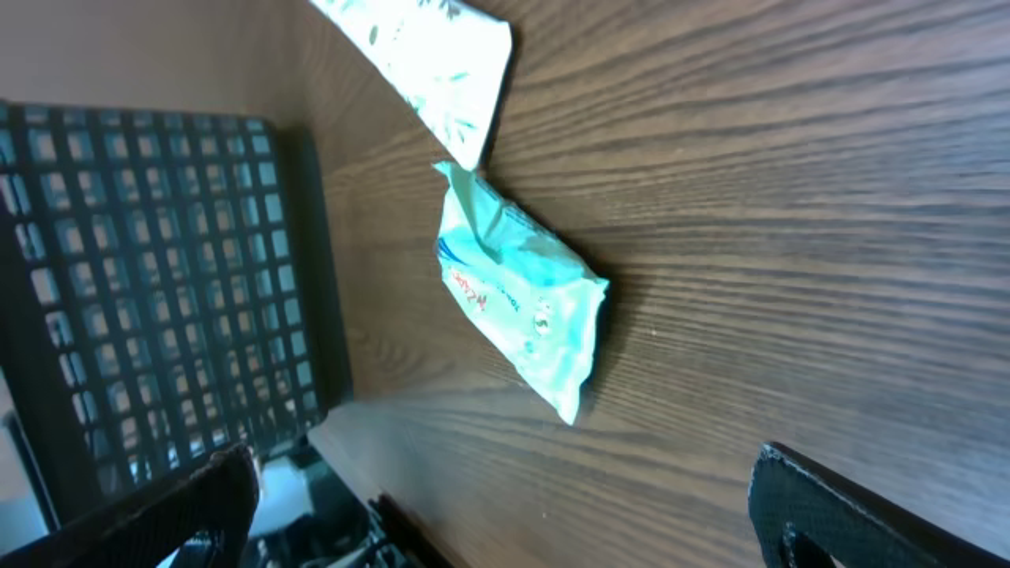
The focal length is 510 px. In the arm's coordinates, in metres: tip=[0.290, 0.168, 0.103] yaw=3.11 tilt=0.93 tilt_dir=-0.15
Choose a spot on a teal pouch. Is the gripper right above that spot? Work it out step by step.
Teal pouch: at (524, 286)
Going straight down, the gripper lands at: (794, 322)
Error right in the picture ≈ -0.102 m
Error up in the picture ≈ -0.011 m, ignoring height (the point only appears above the landing spot because of the viewpoint)
Picture right, in the arm's axes = (cos(yaw), sin(yaw)) = (cos(3.11), sin(3.11)) = (-1.000, 0.032)
Picture up, in the arm's axes = (-sin(yaw), cos(yaw)) = (-0.032, -1.000)
Move = error right × picture right + error up × picture up = -0.102 × (-1.000, 0.032) + (-0.011) × (-0.032, -1.000) = (0.102, 0.008) m
Goal = tip + move = (0.290, 0.168) + (0.102, 0.008) = (0.392, 0.176) m
Distance to move = √(0.102² + 0.008²) = 0.102 m
Lined up (within 0.02 m)? 0.102 ≥ 0.02, so no
